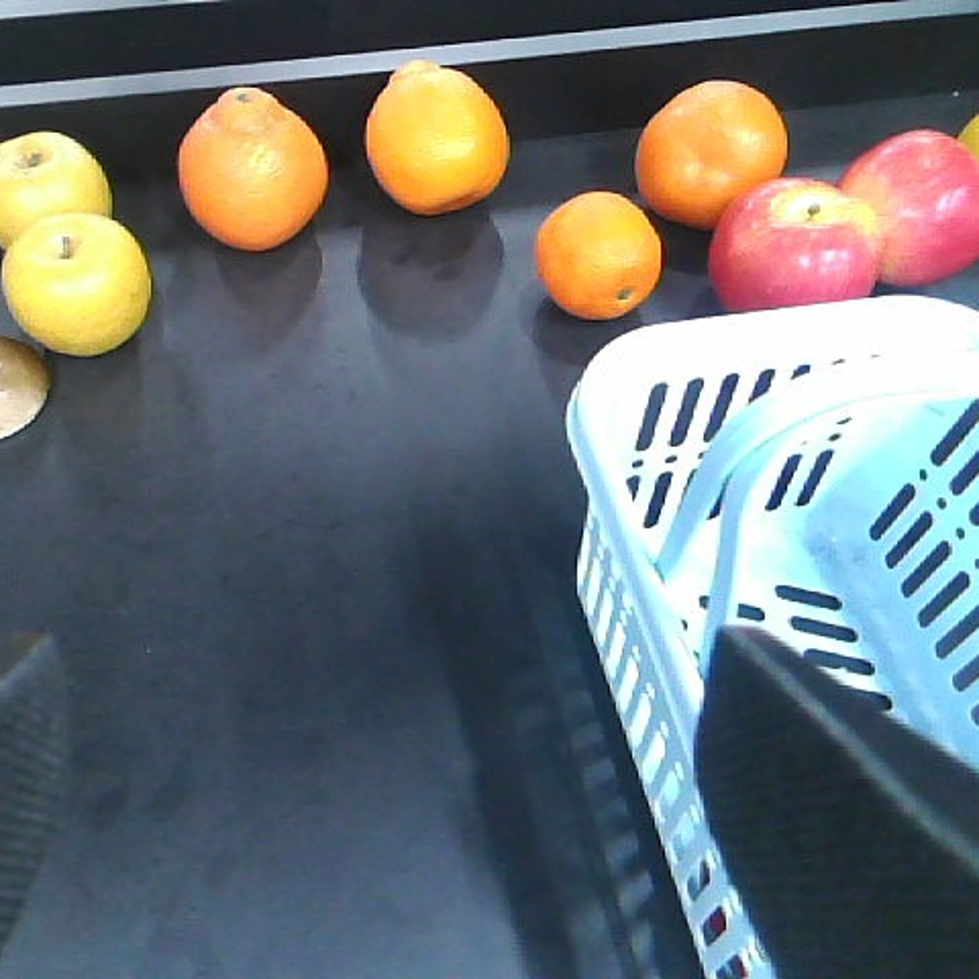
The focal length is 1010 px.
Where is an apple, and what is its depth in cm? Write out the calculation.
Location: (931, 192)
Endpoints: (894, 135), (956, 273)
Apparent span = √((956 − 894)² + (273 − 135)²) = 151 px
Physical span ≈ 9.0 cm
Depth = focal length × physical span / apparent span = 1010 × 9.0 / 151 = 60.2 cm
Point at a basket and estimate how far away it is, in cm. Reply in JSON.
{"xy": [812, 470], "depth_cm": 50.3}
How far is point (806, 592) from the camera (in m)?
0.52
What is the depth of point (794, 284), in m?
0.57
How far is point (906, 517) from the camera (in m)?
0.48
